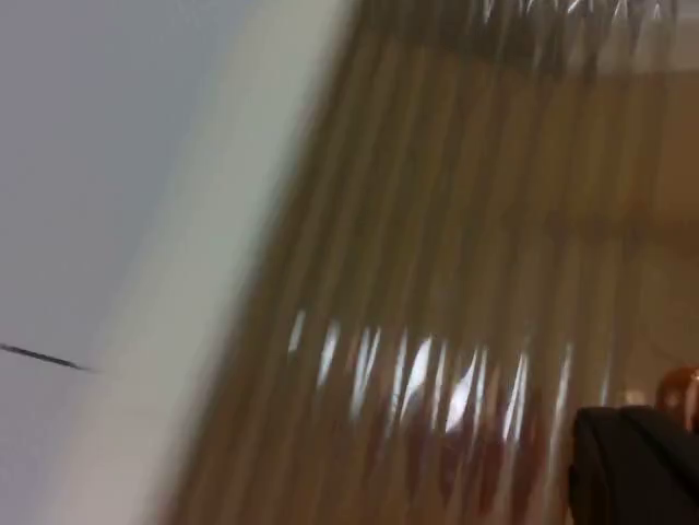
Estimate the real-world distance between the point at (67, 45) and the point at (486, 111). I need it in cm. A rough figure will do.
26 centimetres
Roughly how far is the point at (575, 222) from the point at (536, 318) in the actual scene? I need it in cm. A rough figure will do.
6 centimetres
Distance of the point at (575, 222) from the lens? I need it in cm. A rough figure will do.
38 centimetres
